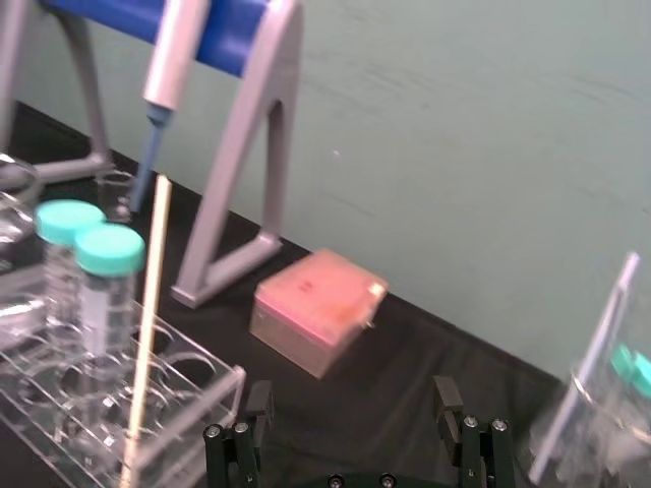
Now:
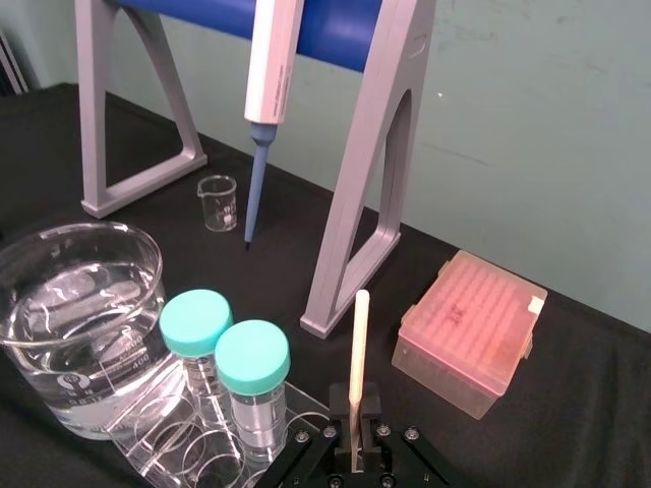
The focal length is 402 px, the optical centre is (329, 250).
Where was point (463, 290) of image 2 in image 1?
[318, 273]
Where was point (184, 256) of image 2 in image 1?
hidden
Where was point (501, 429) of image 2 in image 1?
[338, 386]
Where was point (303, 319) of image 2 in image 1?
[173, 287]
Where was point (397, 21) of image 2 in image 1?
[267, 42]
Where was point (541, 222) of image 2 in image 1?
[414, 267]
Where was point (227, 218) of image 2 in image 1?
[121, 209]
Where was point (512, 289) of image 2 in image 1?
[359, 277]
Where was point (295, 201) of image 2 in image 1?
[191, 210]
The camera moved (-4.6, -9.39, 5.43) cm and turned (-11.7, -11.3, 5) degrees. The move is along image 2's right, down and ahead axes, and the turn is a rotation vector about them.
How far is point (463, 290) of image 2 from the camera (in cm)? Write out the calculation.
Match in image 1: (318, 273)
Lens distortion: small
Corrected for the turn = (318, 273) rotated by (11.7, 11.3, -5) degrees = (397, 187)
Parallax in y = 187 - 290 = -103 px
Pixels from centre = 187 - 250 = -63 px
Depth = (focal length * move down - pixels from centre * move ahead) / parallax = (402 * (-9.39) - (-63) * 5.43) / (-103) = (-3774.78 - (-342.09)) / (-103) = -3432.69 / (-103) = 33.3 cm
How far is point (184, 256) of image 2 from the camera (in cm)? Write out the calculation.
Match in image 1: hidden, so can't triangulate
Depth: about 40.6 cm
